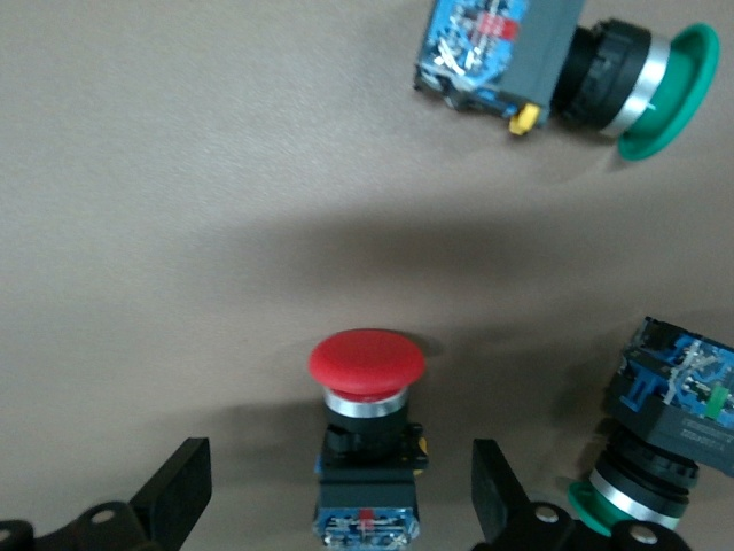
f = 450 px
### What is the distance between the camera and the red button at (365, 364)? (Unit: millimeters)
151 mm

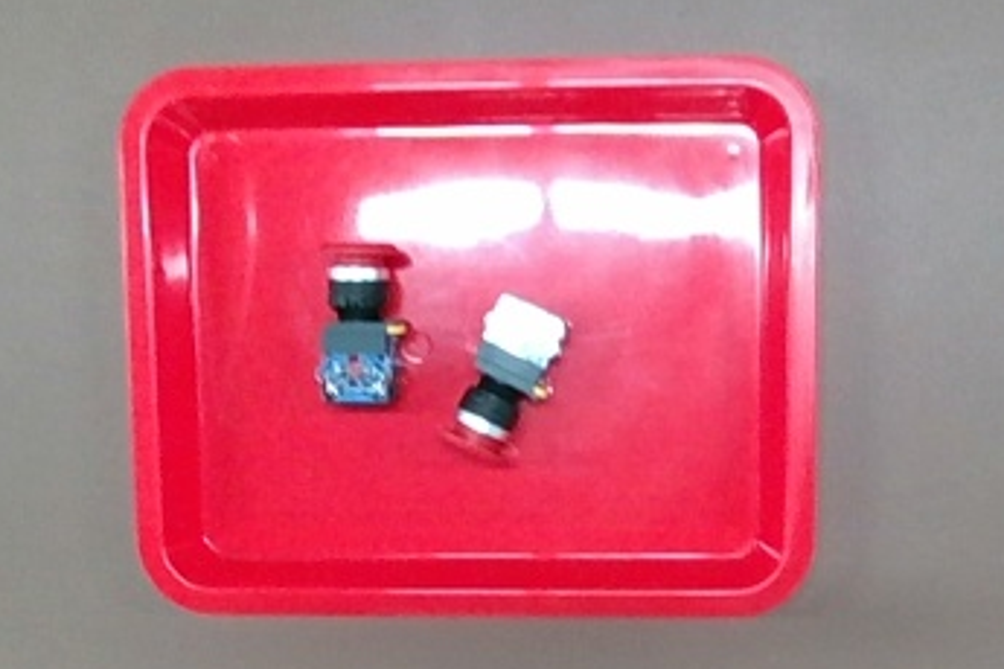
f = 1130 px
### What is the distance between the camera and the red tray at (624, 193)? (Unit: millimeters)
557 mm

